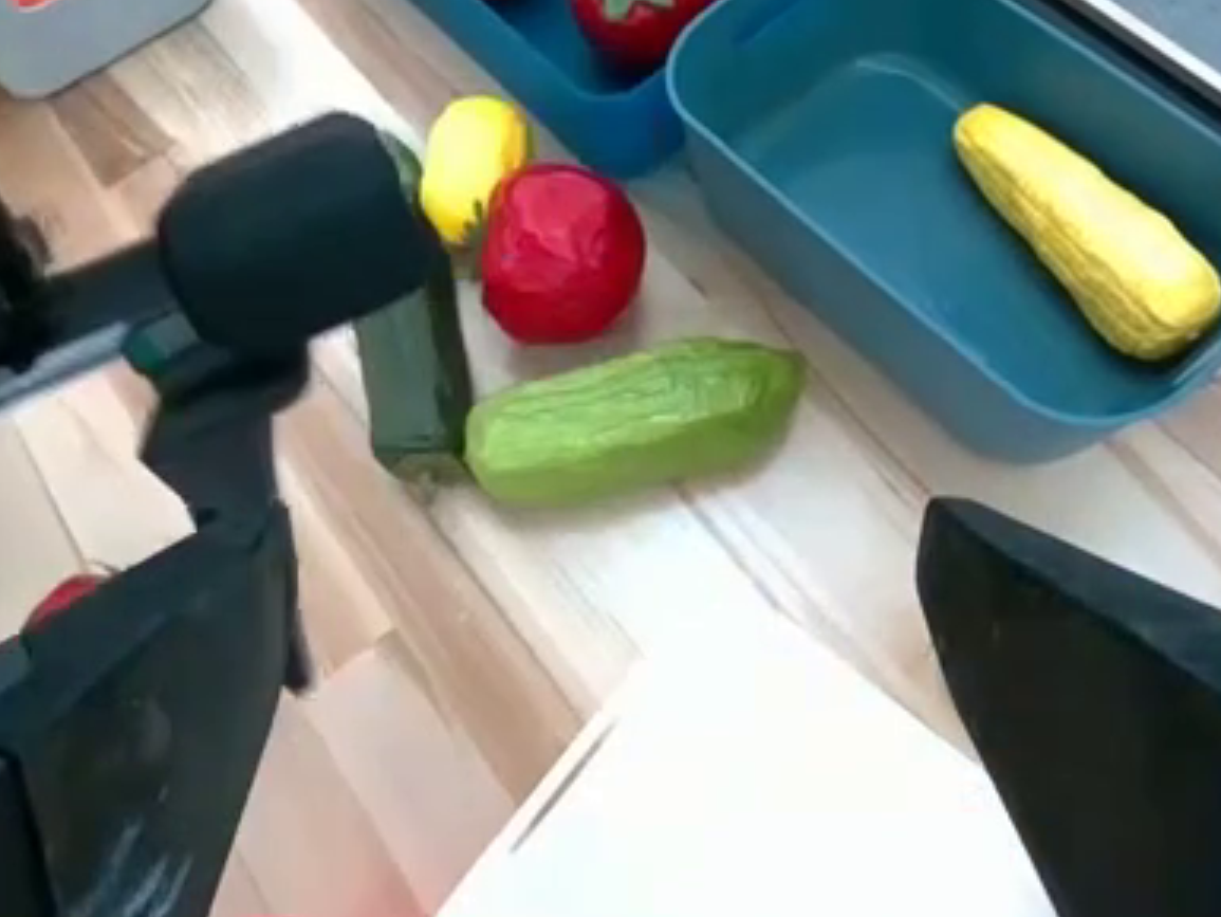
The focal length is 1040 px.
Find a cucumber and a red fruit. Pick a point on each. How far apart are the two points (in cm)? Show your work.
Cucumber: at (661, 417), depth ≈ 35.8 cm
Red fruit: at (559, 252), depth ≈ 37.4 cm
Offset in the image plane ≈ 6.8 cm
Depth offset = 37.4 - 35.8 = 1.6 cm
Straight-line distance = √(offset in the image plane² + depth offset²) = √(6.8² + 1.6²) = 7.0 cm
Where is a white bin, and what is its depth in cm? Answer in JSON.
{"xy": [39, 46], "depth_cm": 49.9}
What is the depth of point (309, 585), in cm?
39.7
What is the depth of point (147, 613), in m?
0.08
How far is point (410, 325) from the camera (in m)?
0.41
